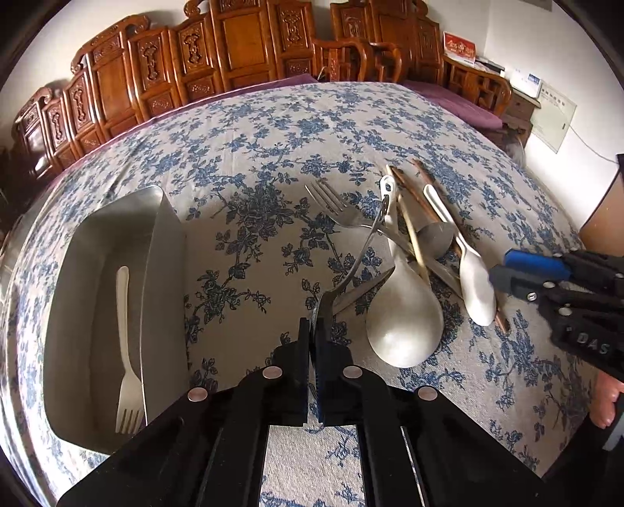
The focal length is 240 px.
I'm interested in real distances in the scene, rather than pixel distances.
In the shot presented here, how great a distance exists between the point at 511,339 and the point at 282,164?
0.965ft

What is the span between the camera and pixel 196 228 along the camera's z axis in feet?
0.69

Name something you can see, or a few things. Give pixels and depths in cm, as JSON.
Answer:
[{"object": "white tray", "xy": [164, 254], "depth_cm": 15.0}, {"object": "white fork", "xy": [127, 351], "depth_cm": 13.5}, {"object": "metal spoon", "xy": [367, 238], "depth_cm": 19.8}, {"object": "large white spoon", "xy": [406, 320], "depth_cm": 13.5}, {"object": "blue-flowered counter", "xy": [254, 164], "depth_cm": 26.6}, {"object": "metal fork", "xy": [332, 203], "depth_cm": 22.2}]

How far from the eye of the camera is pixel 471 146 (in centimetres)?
30.9

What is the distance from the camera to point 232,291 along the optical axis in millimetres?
173

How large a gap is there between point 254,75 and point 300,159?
101.7cm

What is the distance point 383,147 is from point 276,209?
0.590 feet

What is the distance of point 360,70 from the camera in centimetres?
54.9

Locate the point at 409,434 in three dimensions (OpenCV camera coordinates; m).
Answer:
(0.032, 0.055, 0.059)

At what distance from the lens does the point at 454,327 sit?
0.15 metres

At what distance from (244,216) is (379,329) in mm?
155

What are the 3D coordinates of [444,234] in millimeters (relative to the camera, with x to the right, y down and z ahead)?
(112, -26, 180)

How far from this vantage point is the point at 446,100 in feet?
2.30

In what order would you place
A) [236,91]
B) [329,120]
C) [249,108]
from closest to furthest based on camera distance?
[329,120] → [249,108] → [236,91]

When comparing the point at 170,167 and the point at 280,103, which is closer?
the point at 170,167

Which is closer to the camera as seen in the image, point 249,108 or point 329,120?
point 329,120

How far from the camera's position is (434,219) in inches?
8.16

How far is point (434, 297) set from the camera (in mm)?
143
